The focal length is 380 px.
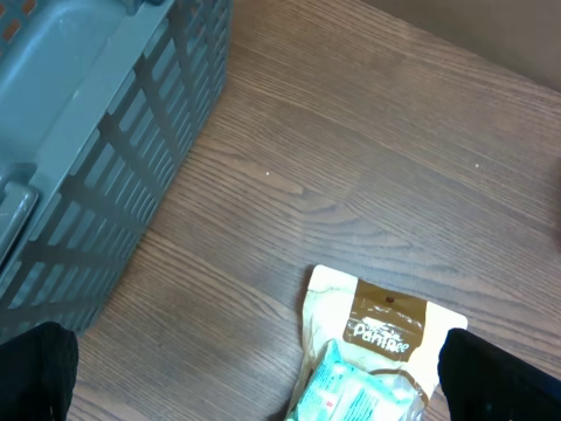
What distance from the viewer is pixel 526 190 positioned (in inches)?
17.55

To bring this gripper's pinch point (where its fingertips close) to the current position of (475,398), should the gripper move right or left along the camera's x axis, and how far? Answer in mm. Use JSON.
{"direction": "right", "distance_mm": 50}

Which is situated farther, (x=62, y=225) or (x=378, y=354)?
(x=378, y=354)

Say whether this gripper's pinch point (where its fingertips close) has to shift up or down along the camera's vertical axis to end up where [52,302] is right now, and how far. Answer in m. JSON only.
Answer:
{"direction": "down", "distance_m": 0.029}

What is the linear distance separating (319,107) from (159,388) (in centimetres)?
35.2

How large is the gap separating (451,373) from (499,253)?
1.275ft

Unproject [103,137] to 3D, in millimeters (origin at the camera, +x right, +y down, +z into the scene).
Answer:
(-98, -40, 202)

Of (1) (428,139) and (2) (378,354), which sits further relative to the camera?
(1) (428,139)

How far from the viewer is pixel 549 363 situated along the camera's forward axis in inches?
16.04

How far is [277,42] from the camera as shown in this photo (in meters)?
0.463

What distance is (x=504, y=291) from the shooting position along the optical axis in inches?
16.52

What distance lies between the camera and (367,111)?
0.452 metres

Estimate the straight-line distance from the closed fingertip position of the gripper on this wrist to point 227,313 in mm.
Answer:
310

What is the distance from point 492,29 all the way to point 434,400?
0.414 m

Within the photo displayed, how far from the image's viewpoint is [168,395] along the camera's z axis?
0.371 meters

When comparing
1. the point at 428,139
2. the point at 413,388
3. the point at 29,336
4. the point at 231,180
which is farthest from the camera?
the point at 428,139

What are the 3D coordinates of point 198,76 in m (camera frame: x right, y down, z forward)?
(-0.066, -0.107, 0.301)

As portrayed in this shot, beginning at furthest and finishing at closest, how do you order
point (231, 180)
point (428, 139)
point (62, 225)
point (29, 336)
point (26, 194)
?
point (428, 139) > point (231, 180) > point (62, 225) > point (26, 194) > point (29, 336)

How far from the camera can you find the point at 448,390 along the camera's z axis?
0.312 ft

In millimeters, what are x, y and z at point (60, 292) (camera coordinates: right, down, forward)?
(-154, 57, 253)

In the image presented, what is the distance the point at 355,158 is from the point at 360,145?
1.7cm

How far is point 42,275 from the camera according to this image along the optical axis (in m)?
0.214

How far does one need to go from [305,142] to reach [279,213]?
0.089 meters

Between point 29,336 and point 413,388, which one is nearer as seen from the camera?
point 29,336

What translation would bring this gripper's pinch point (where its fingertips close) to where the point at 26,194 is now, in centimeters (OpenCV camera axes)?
(-10.6, -4.1, 6.7)

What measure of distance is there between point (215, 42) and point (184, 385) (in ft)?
1.058

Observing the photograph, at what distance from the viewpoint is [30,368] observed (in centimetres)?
7.7
